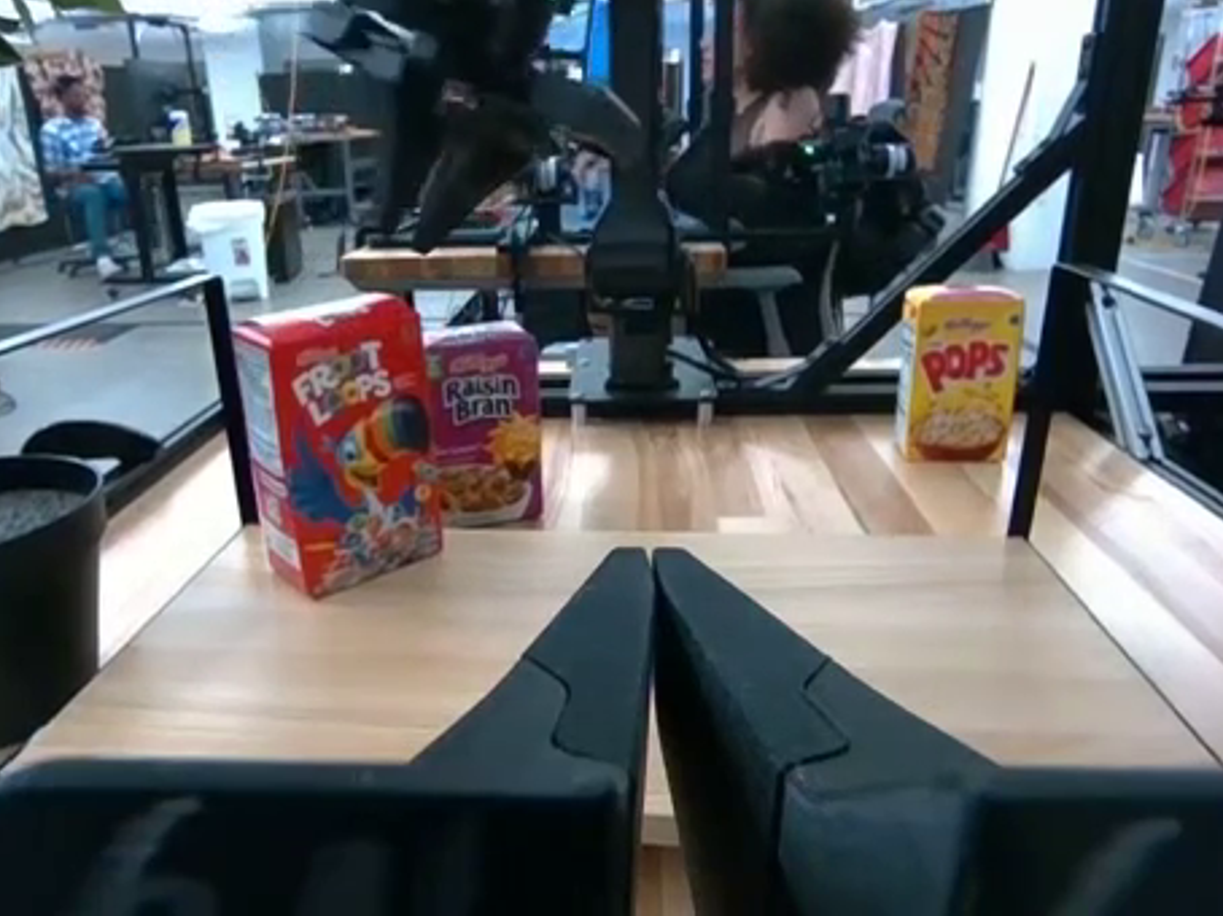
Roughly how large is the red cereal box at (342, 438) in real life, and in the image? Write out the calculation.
Physical span: about 12.7 cm
Edge pixels: (320, 306), (365, 577)
Apparent span = sqrt((365 - 320)^2 + (577 - 306)^2) = 275 px
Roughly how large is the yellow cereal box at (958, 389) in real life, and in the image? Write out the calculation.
Physical span: about 12.5 cm
Edge pixels: (954, 459), (965, 287)
Apparent span = sqrt((965 - 954)^2 + (459 - 287)^2) = 172 px
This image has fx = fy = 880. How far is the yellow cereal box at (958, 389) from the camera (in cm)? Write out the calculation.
Depth = focal length * physical span / apparent span = 880 * 12.5 / 172 = 64.0 cm
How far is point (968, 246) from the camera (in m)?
0.68
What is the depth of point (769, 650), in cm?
7.6
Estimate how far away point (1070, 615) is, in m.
0.36
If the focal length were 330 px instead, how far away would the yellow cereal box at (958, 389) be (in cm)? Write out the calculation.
Depth = focal length * physical span / apparent span = 330 * 12.5 / 172 = 24.0 cm
